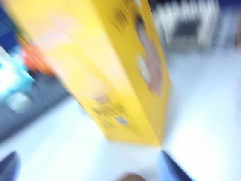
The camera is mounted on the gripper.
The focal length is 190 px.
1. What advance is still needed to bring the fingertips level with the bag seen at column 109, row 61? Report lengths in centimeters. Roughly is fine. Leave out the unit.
12
